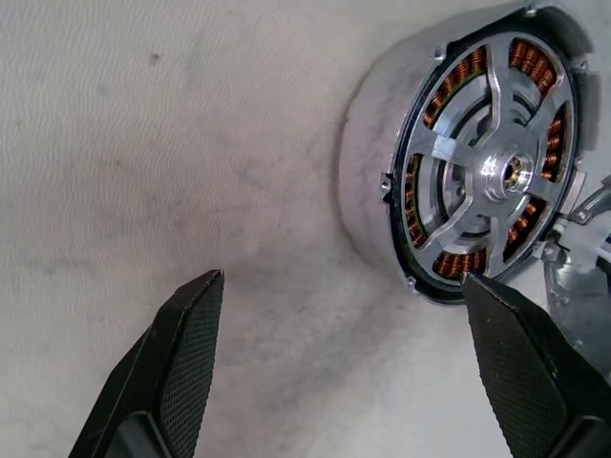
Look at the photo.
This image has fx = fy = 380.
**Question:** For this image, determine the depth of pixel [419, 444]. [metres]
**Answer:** roughly 0.197 m

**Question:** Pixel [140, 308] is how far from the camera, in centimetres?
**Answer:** roughly 10.4 cm

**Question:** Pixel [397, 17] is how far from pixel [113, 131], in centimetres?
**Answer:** roughly 9.2 cm

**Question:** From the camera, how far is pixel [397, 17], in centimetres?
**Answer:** roughly 11.9 cm

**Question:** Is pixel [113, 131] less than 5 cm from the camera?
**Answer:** no

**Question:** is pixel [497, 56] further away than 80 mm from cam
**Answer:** yes

